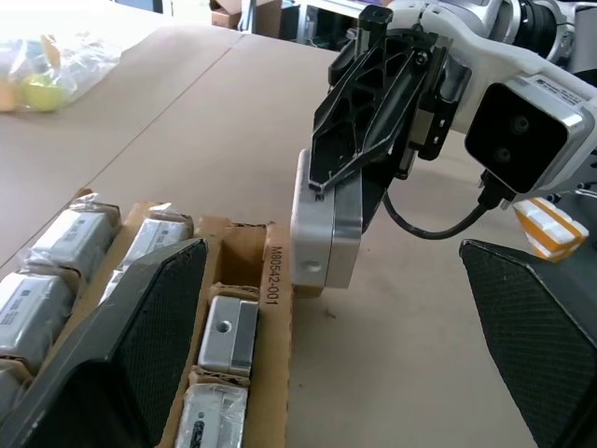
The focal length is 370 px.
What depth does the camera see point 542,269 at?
Around 7.2 centimetres.
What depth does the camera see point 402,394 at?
Around 19.5 centimetres.
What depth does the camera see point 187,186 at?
Around 30.6 centimetres.
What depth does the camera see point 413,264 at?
Around 27.4 centimetres.
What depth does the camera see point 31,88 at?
Around 33.6 centimetres.
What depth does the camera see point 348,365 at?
Around 20.4 centimetres.
